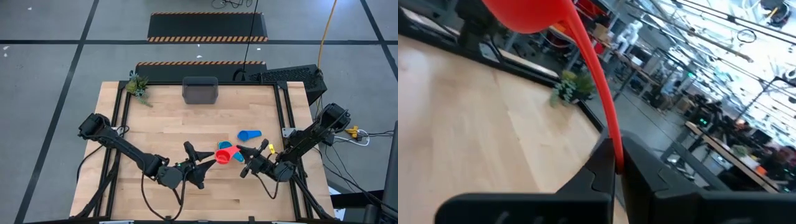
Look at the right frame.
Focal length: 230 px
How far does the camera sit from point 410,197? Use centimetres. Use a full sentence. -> Point 410,197 lies at roughly 23 cm from the camera.
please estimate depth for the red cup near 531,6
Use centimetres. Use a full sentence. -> Measured from the camera, the red cup near 531,6 is 8 cm away.
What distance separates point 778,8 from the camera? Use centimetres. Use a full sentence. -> The distance between the camera and point 778,8 comes out to 337 cm.
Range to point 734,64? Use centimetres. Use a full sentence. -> Looking through the camera, point 734,64 is about 459 cm away.
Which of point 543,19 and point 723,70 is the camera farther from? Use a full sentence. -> Between point 543,19 and point 723,70, the one lying at greater depth is point 723,70.
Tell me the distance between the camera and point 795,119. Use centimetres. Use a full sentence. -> From where the picture was taken, point 795,119 is about 399 cm away.
